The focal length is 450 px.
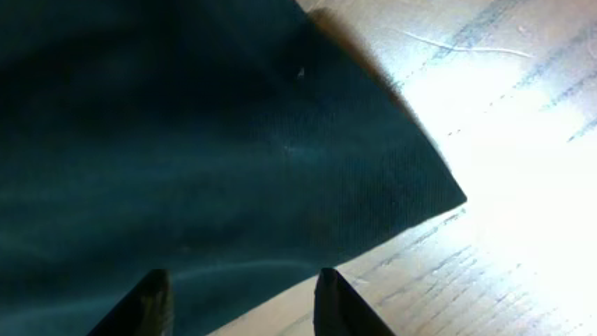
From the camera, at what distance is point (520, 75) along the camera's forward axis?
135 millimetres

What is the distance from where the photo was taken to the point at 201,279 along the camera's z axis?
177mm

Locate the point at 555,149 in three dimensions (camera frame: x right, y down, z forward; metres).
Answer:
(0.079, -0.006, 0.150)

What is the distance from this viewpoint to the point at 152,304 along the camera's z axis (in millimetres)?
76

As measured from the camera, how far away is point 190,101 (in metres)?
0.132

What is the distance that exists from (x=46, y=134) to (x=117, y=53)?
1.48 inches

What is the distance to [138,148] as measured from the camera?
0.453 ft

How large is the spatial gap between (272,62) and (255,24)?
1.2cm

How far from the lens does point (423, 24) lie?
0.414 ft

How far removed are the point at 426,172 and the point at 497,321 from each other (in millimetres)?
83

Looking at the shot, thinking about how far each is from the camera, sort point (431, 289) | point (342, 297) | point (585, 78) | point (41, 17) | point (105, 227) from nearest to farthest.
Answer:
point (342, 297), point (41, 17), point (585, 78), point (105, 227), point (431, 289)

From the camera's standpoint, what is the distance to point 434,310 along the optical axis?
19.3 cm

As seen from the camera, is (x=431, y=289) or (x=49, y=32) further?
(x=431, y=289)

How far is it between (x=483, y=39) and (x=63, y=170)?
0.133 m

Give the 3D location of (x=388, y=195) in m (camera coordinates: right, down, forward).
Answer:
(0.030, 0.009, 0.159)

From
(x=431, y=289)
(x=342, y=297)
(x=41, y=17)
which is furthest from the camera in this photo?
(x=431, y=289)

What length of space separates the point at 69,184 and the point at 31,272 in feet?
0.165

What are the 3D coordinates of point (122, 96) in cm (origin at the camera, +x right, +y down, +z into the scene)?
(-5.3, -2.1, 13.0)

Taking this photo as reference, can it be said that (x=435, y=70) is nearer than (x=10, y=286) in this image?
Yes

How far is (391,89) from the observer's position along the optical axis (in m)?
0.137

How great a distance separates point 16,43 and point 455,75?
0.127 meters

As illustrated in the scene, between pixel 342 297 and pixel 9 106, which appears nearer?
pixel 342 297

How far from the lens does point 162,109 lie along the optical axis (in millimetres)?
133
